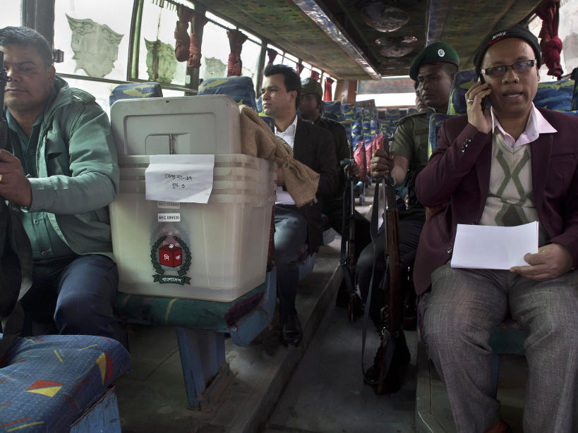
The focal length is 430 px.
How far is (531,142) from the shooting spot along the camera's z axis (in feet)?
4.88

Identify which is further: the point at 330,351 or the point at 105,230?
the point at 330,351

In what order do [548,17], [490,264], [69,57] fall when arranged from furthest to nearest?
[548,17]
[69,57]
[490,264]

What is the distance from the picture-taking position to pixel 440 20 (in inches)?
318

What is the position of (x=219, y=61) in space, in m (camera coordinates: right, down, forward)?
(-1.05, -2.34, 6.49)

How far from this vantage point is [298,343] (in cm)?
222

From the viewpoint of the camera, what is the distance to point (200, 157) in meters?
1.31

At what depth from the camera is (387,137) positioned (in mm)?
1929

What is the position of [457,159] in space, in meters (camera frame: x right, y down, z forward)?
(0.57, -0.19, 1.49)

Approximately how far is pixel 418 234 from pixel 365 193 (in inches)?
226

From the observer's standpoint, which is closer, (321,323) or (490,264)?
(490,264)

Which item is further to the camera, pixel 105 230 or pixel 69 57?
pixel 69 57

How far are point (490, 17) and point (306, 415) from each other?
28.5 feet

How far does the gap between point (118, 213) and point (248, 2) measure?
6.00 metres

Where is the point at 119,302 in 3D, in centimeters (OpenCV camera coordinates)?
(-56, 29, 142)

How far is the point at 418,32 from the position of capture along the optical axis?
10.5 metres

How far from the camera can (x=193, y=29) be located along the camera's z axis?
5.70 m

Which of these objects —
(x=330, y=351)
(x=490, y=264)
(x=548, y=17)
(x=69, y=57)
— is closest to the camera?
(x=490, y=264)

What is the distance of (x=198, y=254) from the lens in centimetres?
135

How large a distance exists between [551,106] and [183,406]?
6.36 ft

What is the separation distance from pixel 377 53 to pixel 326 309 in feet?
37.8

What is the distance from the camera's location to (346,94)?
17.0m

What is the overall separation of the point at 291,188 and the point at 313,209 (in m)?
0.85
